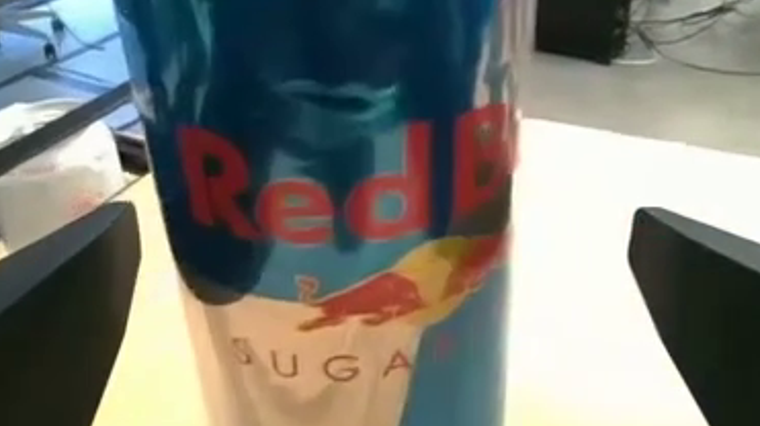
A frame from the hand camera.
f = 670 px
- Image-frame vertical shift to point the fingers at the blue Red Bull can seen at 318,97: up
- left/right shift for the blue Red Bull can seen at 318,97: left by 1.3 centimeters
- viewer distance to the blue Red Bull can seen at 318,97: 7.1 centimeters
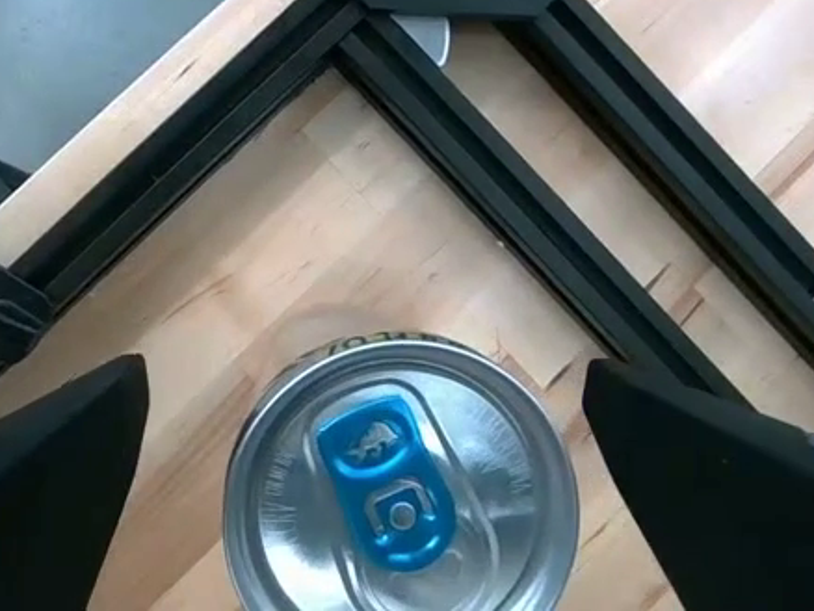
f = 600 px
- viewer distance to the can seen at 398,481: 9.0 centimeters
